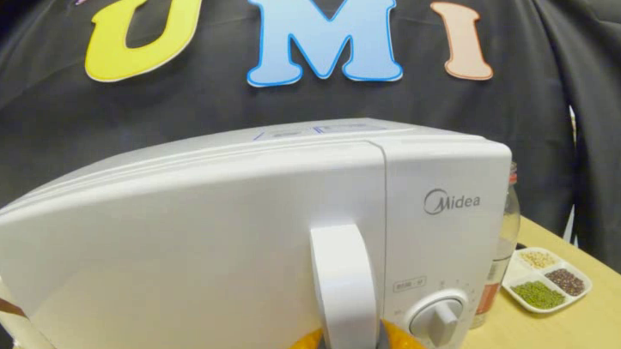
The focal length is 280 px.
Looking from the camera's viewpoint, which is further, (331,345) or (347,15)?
(347,15)

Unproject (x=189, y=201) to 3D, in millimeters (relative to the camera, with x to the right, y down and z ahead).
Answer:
(-52, 11, 109)

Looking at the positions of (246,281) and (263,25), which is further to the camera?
(263,25)

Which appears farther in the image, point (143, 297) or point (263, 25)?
point (263, 25)

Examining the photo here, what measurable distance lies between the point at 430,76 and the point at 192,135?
24.34 inches

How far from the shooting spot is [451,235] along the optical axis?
12.0 centimetres

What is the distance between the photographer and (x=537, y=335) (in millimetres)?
185

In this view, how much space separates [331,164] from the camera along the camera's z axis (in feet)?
0.364

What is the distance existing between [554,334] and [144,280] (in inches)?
16.35

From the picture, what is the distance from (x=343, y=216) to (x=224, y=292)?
74 mm

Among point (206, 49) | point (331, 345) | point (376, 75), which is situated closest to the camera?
point (331, 345)

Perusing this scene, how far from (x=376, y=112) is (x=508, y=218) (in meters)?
0.514

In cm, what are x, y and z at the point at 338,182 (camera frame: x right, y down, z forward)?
(1.1, 0.3, 11.1)

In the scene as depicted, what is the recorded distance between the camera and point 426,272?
0.124 metres

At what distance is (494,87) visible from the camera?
0.658 meters

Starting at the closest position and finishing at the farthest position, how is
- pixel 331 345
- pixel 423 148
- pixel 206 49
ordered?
1. pixel 331 345
2. pixel 423 148
3. pixel 206 49

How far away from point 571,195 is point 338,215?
101.4 cm

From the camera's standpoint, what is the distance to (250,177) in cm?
10.9

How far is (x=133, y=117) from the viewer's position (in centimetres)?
53.0

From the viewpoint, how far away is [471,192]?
116 mm

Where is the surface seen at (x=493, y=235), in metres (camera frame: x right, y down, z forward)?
(0.102, 0.036, 0.125)

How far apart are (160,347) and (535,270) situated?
1.594ft

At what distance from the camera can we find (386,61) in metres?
0.628
